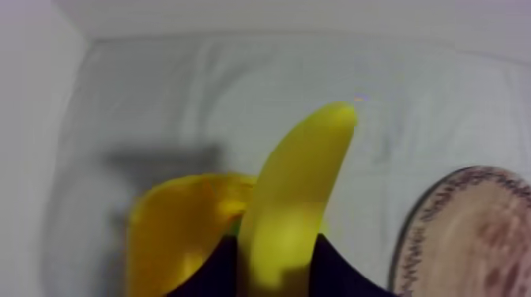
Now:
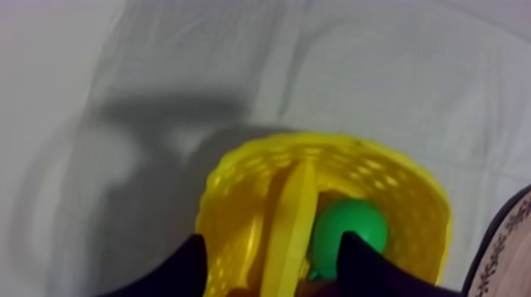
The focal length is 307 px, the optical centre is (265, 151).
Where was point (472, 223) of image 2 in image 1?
[384, 221]
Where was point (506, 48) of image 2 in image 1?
[404, 56]
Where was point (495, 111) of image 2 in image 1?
[396, 117]
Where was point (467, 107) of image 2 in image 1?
[364, 120]
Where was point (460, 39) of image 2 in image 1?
[354, 60]
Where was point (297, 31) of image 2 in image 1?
[206, 85]
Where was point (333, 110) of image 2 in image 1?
[240, 145]
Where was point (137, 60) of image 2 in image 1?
[89, 126]
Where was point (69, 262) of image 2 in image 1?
out of view
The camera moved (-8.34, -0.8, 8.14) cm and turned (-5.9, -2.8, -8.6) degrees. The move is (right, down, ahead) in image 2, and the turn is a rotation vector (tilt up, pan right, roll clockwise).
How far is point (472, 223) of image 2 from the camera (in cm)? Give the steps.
Same point in image 1: (384, 221)
Lens distortion: too large to triangulate
Depth by eye ≈ 29.3 cm
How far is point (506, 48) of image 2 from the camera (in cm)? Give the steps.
Same point in image 1: (404, 56)
Lens distortion: too large to triangulate
Depth by eye ≈ 31.5 cm
